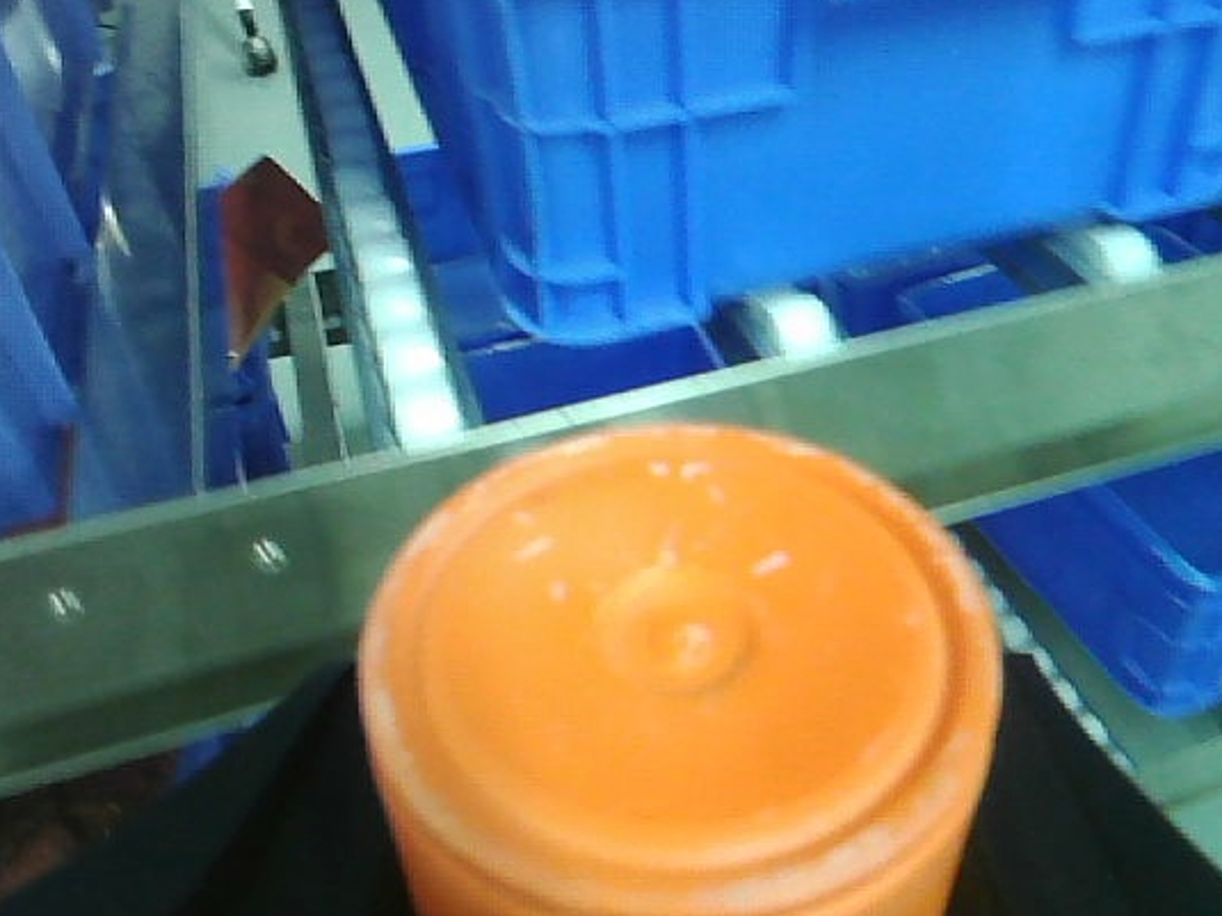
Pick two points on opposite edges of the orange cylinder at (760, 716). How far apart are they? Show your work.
Real size ≈ 4.6 cm
Edges: (362, 716), (999, 716)
Size in the image = 999 − 362 = 637 px
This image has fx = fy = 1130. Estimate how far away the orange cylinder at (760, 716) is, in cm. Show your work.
Depth = focal length × real size ÷ size in the image = 1130 × 4.6 ÷ 637 = 8.2 cm
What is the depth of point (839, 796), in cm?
7.7
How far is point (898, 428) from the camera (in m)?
0.43
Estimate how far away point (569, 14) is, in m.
0.37
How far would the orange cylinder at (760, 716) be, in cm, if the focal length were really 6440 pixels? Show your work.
Depth = focal length × real size ÷ size in the image = 6440 × 4.6 ÷ 637 = 46.5 cm
